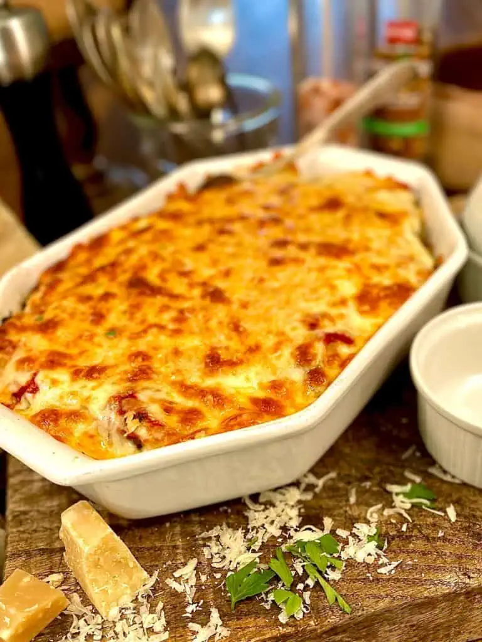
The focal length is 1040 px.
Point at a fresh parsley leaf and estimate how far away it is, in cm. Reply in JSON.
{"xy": [247, 583], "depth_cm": 64.3}
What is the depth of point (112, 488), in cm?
64.9
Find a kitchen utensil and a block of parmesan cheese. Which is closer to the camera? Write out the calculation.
Kitchen utensil: at (337, 116), depth ~ 90.1 cm
Block of parmesan cheese: at (100, 559), depth ~ 64.1 cm
Depths: 64.1 < 90.1
Answer: block of parmesan cheese
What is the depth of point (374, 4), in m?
0.976
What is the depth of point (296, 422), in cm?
63.9
